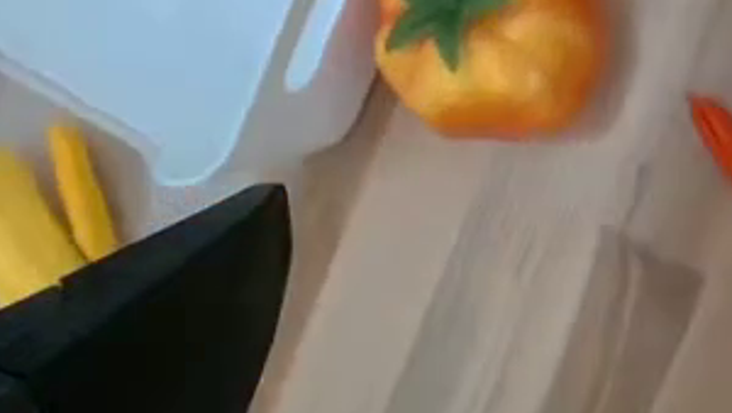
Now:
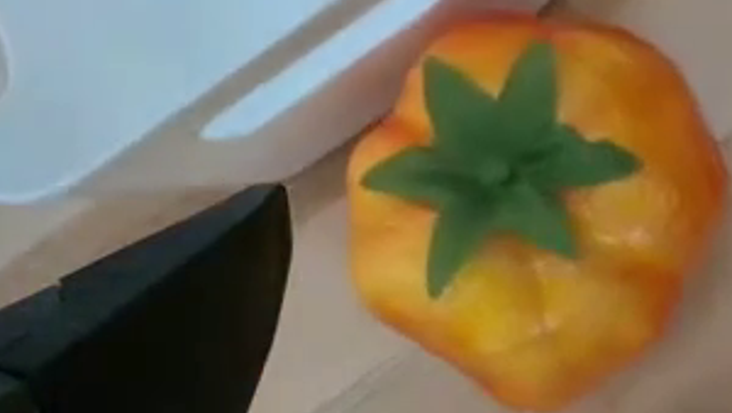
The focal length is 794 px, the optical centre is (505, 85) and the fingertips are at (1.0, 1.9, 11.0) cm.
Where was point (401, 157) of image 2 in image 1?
[397, 24]
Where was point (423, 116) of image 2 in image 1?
out of view
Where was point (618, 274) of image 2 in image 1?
[545, 2]
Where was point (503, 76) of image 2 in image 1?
out of view
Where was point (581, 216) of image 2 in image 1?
out of view
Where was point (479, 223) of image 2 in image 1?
[456, 26]
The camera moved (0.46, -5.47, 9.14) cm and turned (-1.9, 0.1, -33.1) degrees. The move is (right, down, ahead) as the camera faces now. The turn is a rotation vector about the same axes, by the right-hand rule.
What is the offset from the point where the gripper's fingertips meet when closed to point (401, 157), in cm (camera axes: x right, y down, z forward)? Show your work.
Same point in image 1: (397, 24)
Lens distortion: small
With the camera's turn undone = (397, 24) rotated by (1.9, -0.1, 33.1) degrees = (454, -51)
Shift in y = -51 - 157 = -208 px
Pixels from centre = -51 - 85 = -136 px
Depth = (focal length · move down - pixels from centre · move ahead) / shift = (794 · (-5.47) - (-136) · 9.14) / (-208) = (-4343.18 - (-1243.04)) / (-208) = -3100.14 / (-208) = 14.9 cm
Right of the camera = (x - centre x) · depth / focal length = (401 - 505) · 14.9 / 794 = -2.0 cm
Down from the camera = (y - centre y) · depth / focal length = (157 - 85) · 14.9 / 794 = 1.4 cm
From the fingertips = (right, down, depth) - fingertips = (-2.0, 1.4, 14.9) - (1.0, 1.9, 11.0) = (-3.0, -0.5, 3.9) cm
Would the fingertips close on that exact spot? no
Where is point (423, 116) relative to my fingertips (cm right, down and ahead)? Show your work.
Same point in image 1: out of view, so can't triangulate
Depth ≈ 15.4 cm
Right of the camera = (x - centre x) · depth / focal length = (423 - 505) · 15.4 / 794 = -1.6 cm
Down from the camera = (y - centre y) · depth / focal length = (116 - 85) · 15.4 / 794 = 0.6 cm
From the fingertips = (right, down, depth) - fingertips = (-1.6, 0.6, 15.4) - (1.0, 1.9, 11.0) = (-2.6, -1.3, 4.4) cm
Would the fingertips close on that exact spot? no
